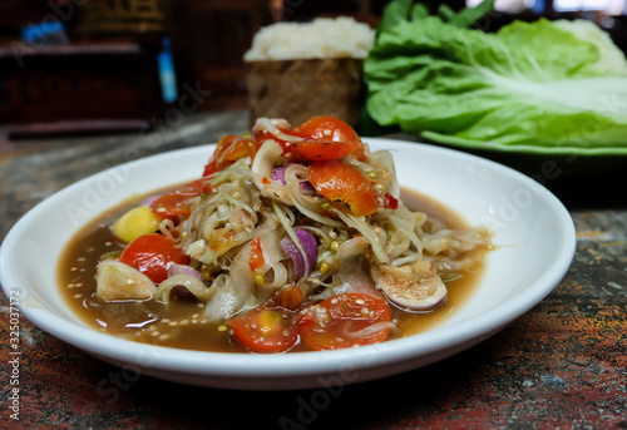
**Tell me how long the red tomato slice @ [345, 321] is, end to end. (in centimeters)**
Around 3.6 cm

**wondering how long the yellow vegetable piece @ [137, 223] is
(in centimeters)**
Around 2.5 cm

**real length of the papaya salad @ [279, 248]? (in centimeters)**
Around 18.3 cm

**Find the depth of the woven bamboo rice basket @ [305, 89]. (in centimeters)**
Around 55.4 cm

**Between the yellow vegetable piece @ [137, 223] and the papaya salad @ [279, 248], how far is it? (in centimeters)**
Around 9.6 cm

